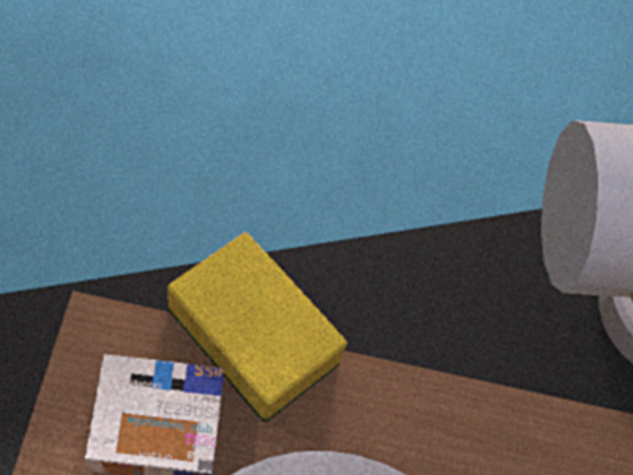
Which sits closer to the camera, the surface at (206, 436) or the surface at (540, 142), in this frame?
the surface at (206, 436)
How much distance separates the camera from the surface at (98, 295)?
0.766 metres
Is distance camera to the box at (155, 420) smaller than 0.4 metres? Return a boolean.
false
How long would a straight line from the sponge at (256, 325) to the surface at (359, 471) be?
0.117 metres
